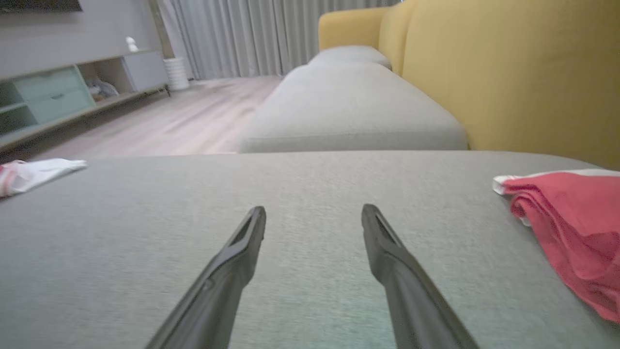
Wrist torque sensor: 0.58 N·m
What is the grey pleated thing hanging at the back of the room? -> A curtain
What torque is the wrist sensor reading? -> 0.58 N·m
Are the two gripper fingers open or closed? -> Open
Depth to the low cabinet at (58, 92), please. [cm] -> 160.8 cm
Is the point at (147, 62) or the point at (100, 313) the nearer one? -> the point at (100, 313)
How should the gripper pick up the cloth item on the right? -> Pinch a raised fold of the fabric gently and lift it slowly.
